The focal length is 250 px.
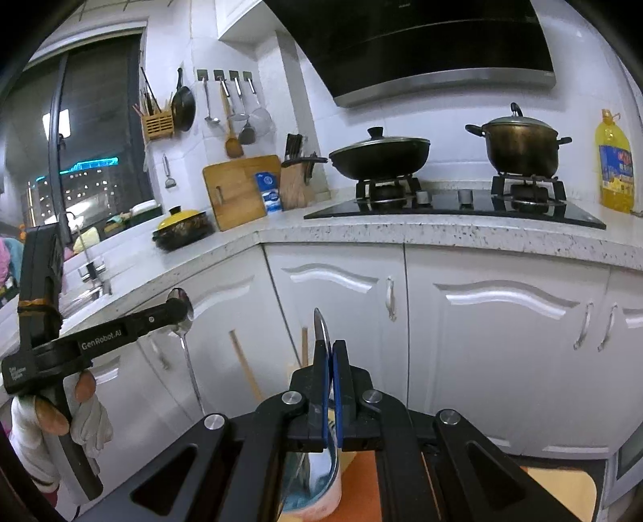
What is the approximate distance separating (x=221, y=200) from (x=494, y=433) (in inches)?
49.85

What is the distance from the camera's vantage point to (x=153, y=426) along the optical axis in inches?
19.54

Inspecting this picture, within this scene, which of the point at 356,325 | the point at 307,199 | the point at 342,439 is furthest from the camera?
the point at 307,199

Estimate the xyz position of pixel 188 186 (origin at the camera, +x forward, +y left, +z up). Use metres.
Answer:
(1.003, 0.656, 0.479)

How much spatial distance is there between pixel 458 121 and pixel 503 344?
31.23 inches

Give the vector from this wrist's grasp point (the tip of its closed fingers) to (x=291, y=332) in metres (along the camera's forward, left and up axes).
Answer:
(0.764, 0.120, -0.138)

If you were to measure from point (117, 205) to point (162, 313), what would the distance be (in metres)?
1.123

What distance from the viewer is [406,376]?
2.084 feet

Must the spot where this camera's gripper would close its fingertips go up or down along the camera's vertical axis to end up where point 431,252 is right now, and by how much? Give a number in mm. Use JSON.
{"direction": "up", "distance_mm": 100}

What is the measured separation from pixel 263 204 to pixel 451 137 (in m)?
0.834

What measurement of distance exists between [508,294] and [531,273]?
0.218ft

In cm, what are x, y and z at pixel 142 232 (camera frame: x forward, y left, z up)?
(87.5, 81.0, 23.4)

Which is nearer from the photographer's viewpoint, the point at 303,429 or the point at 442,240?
the point at 303,429

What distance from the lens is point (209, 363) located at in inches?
25.60

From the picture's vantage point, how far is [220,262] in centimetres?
65.2

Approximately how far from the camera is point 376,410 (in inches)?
2.97

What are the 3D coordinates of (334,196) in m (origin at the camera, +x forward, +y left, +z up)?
(1.177, -0.054, 0.441)

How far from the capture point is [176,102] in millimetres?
722

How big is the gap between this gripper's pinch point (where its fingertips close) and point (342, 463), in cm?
28.1

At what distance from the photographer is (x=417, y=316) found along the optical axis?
1.743 feet

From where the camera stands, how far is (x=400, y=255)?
0.490m

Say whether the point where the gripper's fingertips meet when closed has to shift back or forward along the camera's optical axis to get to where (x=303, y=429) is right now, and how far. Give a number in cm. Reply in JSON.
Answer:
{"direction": "back", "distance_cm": 5.8}

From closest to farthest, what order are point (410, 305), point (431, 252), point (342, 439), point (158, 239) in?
point (342, 439) → point (431, 252) → point (410, 305) → point (158, 239)

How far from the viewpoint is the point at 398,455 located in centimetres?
5.4

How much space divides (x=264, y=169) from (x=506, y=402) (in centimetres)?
123.7

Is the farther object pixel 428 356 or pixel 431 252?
pixel 428 356

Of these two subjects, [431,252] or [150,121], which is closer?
[431,252]
